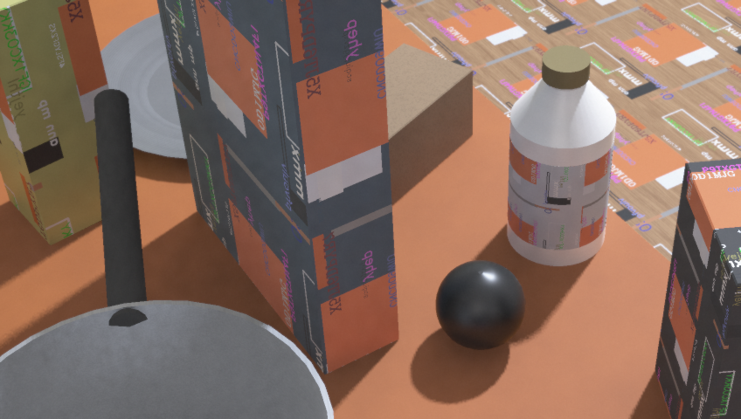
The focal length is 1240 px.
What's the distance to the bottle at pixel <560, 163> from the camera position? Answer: roughly 79.0 cm
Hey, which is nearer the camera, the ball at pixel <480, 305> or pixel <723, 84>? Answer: the ball at pixel <480, 305>
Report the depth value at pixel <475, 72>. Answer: roughly 243.5 cm
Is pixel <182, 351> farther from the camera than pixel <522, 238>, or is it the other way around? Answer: pixel <522, 238>
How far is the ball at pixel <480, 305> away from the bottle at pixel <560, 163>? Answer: roughly 10.8 cm
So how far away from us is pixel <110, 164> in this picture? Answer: roughly 74.2 cm
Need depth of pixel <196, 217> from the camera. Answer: roughly 90.6 cm
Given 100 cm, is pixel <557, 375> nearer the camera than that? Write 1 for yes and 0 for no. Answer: 1
